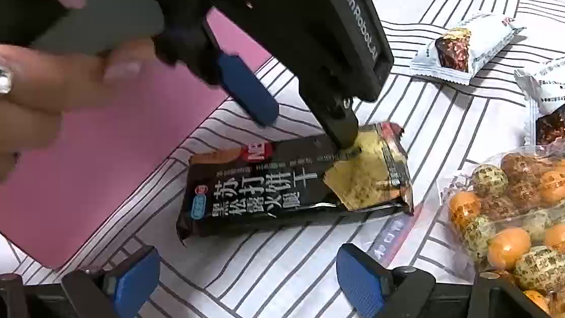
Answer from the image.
| the dark packet @ x=258, y=184 depth value | 0.188 m. |
| longest extent of the dark packet @ x=258, y=184 | 0.112 m. |
